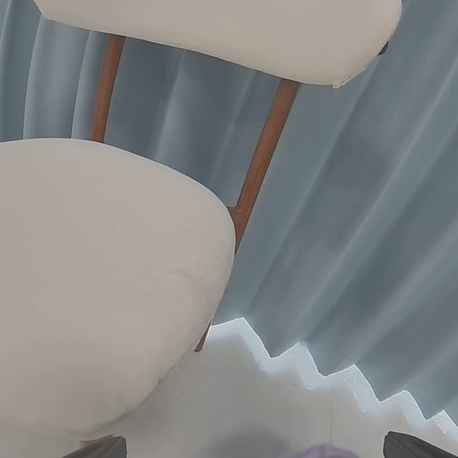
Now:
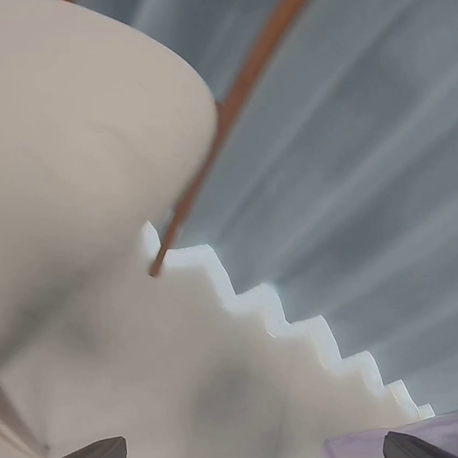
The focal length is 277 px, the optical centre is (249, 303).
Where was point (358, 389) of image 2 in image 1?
[401, 426]
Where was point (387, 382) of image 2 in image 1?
[428, 415]
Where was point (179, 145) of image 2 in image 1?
[219, 268]
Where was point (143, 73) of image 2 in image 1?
[183, 214]
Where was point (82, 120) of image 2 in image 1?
[164, 269]
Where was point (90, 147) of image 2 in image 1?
[175, 288]
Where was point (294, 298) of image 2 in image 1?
[324, 351]
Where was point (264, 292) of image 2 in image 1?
[296, 351]
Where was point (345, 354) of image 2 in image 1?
[382, 396]
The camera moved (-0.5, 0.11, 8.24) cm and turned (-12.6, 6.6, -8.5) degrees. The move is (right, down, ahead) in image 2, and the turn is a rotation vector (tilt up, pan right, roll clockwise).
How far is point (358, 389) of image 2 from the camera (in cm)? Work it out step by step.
Same point in image 1: (401, 426)
Lens distortion: too large to triangulate
Depth by eye ≈ 81.2 cm
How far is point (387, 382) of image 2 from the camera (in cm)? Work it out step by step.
Same point in image 1: (428, 415)
Lens distortion: too large to triangulate
Depth by eye ≈ 81.7 cm
